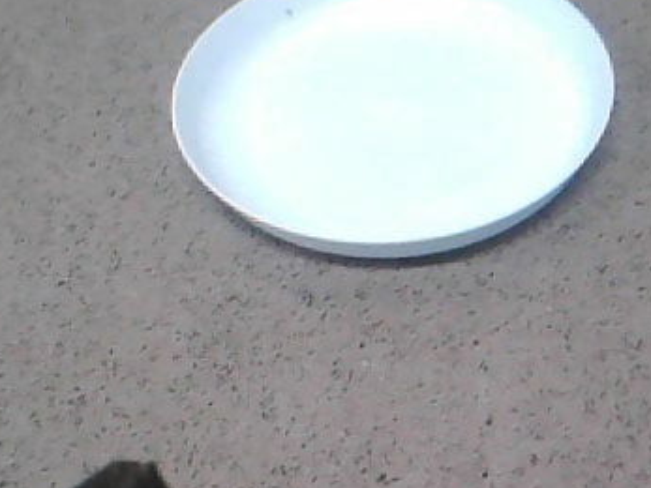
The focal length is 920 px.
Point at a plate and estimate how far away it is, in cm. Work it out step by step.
Location: (387, 107)
Endpoints: (173, 106), (610, 106)
Span in the image = 610 - 173 = 437 px
Actual span ≈ 17.9 cm
Distance from the camera = focal length × actual span / span in the image = 920 × 17.9 / 437 = 37.7 cm
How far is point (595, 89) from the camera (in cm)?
38.1
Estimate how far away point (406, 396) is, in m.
0.314
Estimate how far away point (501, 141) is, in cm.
38.7
